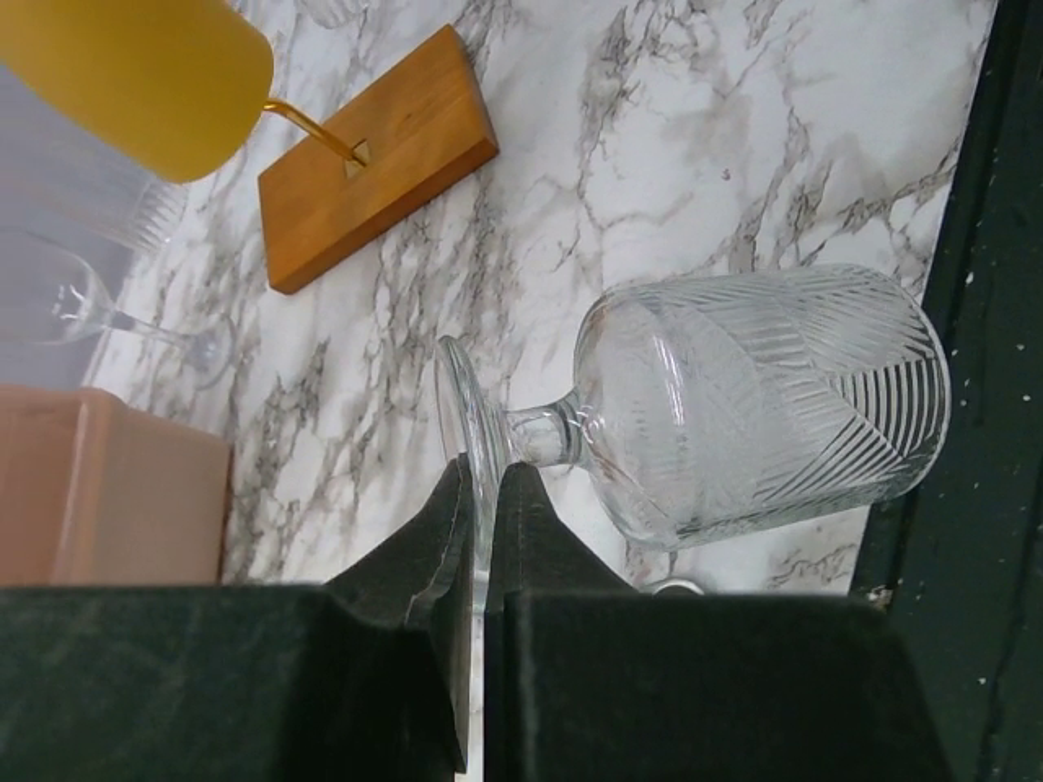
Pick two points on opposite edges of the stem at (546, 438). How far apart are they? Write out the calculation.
Actual size ≈ 1.4 cm
Edge pixels: (540, 407), (552, 465)
Size in the image = √((552 − 540)² + (465 − 407)²) = 59 px
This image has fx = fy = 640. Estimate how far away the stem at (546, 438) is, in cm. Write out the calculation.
Depth = focal length × actual size / size in the image = 640 × 1.4 / 59 = 15.2 cm
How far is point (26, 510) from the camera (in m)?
0.371
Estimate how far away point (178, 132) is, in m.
0.268
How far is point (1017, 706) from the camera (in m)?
0.239
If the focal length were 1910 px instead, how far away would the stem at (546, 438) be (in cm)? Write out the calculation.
Depth = focal length × actual size / size in the image = 1910 × 1.4 / 59 = 45.3 cm
